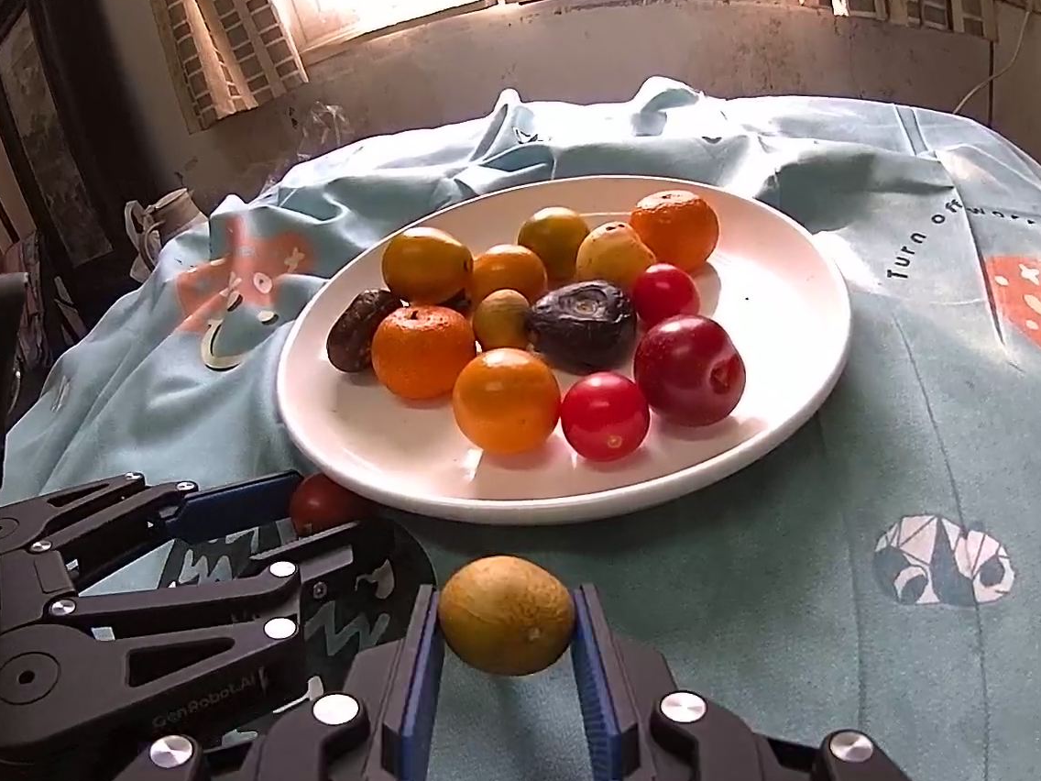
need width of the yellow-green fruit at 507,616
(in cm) around 2.7 centimeters
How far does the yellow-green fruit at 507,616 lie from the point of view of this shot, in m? around 0.106 meters
